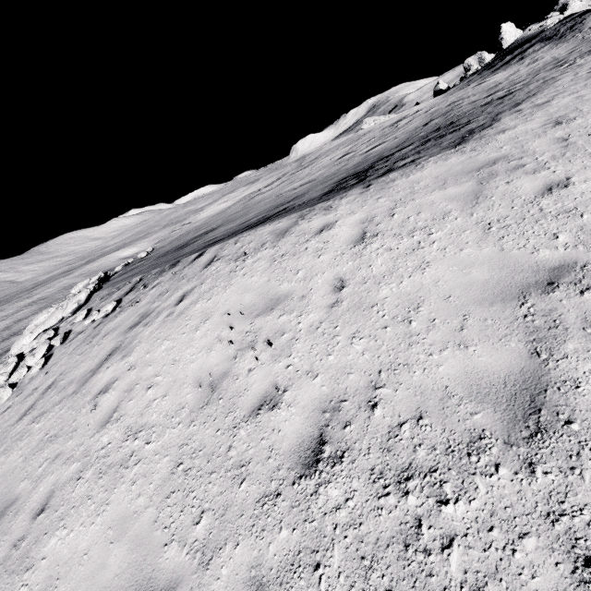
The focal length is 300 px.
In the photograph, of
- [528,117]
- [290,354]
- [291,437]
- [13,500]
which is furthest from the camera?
[528,117]

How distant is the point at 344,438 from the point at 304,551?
1074 millimetres

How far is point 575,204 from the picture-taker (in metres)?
4.48

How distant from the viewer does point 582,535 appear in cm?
209

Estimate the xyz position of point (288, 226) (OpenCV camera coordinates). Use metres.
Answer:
(-0.18, -1.79, 7.69)

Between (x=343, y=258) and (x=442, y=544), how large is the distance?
445 centimetres

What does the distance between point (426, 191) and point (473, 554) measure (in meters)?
6.23

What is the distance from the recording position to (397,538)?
2.50 metres

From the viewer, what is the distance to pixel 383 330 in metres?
4.21

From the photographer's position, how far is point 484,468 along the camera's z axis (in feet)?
8.50

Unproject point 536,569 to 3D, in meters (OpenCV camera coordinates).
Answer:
(1.68, 1.91, 2.07)

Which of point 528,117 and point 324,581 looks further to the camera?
point 528,117

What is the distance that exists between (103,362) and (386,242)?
276 inches

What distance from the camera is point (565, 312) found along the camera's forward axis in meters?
3.30

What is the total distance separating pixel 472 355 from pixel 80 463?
240 inches

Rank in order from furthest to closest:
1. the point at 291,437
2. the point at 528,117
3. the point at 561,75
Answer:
the point at 561,75 → the point at 528,117 → the point at 291,437

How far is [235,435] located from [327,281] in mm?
3021

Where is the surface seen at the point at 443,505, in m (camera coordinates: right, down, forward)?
(1.27, 1.80, 2.53)

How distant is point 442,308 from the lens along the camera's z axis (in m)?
4.04

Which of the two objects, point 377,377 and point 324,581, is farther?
point 377,377

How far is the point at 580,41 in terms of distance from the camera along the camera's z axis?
17.2 metres

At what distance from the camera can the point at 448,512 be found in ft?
8.15

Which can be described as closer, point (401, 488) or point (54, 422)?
point (401, 488)
